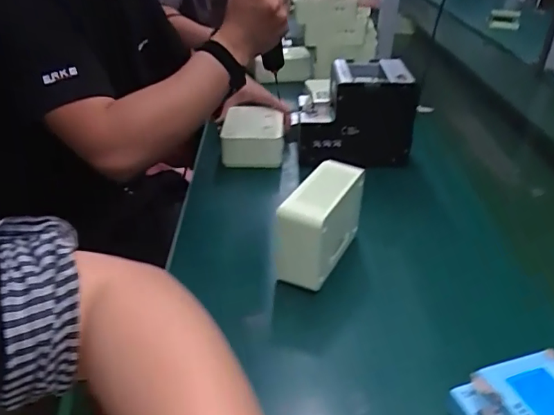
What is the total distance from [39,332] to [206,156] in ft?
2.263

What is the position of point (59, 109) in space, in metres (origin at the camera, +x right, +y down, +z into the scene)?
(-0.276, -0.125, 0.629)

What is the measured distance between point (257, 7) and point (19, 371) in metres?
0.586

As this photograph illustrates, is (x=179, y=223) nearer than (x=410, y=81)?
No

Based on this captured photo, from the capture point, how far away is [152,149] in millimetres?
670

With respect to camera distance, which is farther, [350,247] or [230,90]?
[230,90]

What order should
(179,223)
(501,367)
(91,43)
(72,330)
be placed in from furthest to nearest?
(179,223) → (91,43) → (501,367) → (72,330)

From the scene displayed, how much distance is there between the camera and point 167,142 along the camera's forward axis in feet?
2.224

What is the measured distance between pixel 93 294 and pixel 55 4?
614 mm

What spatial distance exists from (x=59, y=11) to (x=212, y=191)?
15.02 inches

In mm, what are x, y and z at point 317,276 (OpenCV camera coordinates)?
(47, 81, 586)

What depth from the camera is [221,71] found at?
0.674 m

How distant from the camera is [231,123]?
977 millimetres

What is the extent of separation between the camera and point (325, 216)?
53.5 cm

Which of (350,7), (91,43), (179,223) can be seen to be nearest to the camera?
(91,43)

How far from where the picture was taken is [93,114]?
2.075 ft

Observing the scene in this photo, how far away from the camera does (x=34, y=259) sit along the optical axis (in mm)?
252

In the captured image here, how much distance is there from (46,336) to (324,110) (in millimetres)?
688

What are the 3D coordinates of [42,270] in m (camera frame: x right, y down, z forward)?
(-0.118, 0.032, 0.249)

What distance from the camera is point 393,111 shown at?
0.802 metres

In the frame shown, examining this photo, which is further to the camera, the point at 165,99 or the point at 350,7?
the point at 350,7

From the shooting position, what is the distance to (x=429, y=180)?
80.8cm

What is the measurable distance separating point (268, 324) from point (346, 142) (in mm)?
391
